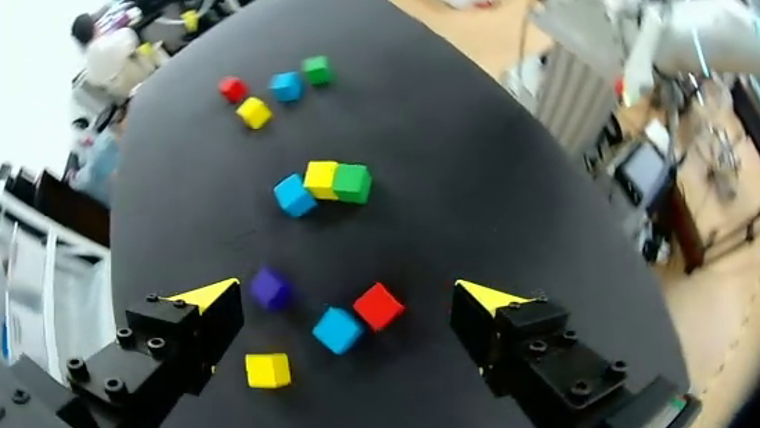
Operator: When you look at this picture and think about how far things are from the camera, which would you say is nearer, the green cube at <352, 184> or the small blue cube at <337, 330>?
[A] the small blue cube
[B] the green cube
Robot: [A]
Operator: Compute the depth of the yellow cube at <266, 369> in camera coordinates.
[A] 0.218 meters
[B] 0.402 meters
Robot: [A]
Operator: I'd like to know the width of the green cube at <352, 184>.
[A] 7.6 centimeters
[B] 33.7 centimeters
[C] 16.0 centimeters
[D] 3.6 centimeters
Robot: [D]
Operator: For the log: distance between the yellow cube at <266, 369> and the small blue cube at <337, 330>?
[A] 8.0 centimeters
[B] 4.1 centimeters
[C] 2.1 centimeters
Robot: [A]
